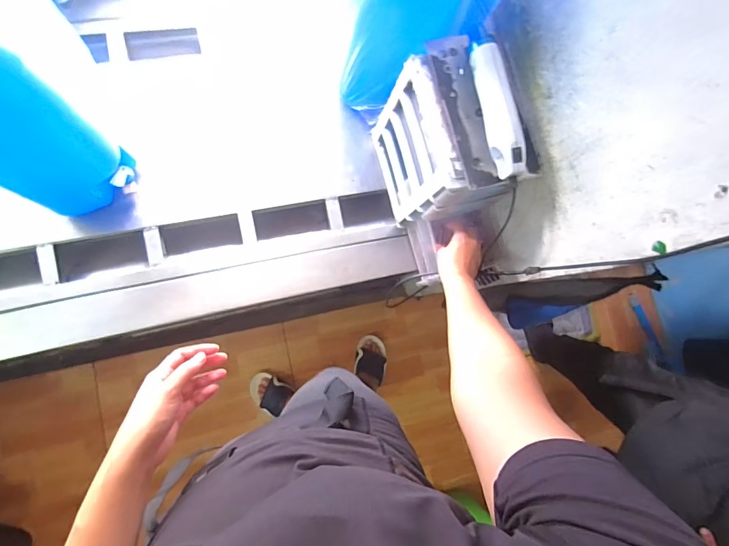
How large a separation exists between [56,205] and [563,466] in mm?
759

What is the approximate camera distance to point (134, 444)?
359 mm

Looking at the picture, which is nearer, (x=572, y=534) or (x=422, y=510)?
(x=572, y=534)

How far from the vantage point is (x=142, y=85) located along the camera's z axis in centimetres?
74.3

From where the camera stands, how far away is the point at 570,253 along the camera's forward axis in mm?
557

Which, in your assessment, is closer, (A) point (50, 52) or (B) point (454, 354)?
(B) point (454, 354)

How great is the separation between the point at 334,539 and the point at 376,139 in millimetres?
722

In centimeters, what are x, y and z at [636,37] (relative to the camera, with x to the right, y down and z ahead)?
(28.5, -24.7, 40.2)

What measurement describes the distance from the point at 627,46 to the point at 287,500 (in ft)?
1.761

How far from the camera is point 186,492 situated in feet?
1.246

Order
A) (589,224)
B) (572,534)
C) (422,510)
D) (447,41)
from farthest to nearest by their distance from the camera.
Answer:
(447,41) → (589,224) → (422,510) → (572,534)

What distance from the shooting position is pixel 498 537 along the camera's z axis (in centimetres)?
21.0

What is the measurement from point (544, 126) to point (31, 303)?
875 millimetres

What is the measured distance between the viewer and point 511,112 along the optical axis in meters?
0.530

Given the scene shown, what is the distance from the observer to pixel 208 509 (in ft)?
1.090

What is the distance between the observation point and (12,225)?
0.789 m

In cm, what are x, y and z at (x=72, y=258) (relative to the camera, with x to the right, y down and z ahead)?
(-52.7, -2.6, 69.2)

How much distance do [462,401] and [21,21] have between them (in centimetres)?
83.4

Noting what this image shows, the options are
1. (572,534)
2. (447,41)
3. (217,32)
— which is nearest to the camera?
(572,534)

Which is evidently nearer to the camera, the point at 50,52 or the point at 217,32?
the point at 50,52

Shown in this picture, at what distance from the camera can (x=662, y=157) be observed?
15.78 inches

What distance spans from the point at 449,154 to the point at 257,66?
0.529m

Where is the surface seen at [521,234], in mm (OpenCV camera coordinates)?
(270, -67, 661)
